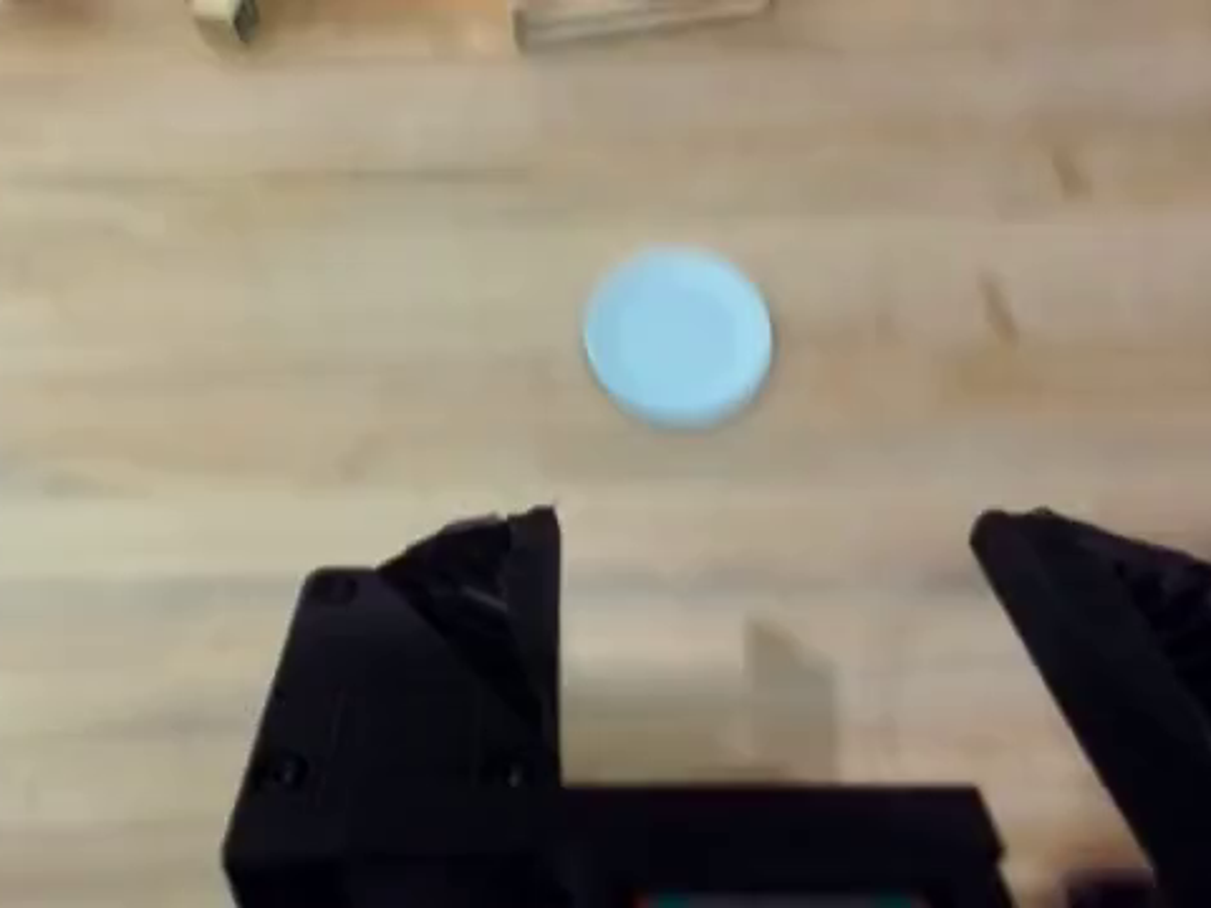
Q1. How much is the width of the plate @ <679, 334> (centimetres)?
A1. Approximately 11.7 cm.

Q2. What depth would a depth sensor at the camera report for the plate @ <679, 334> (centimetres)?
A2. Approximately 57.2 cm.

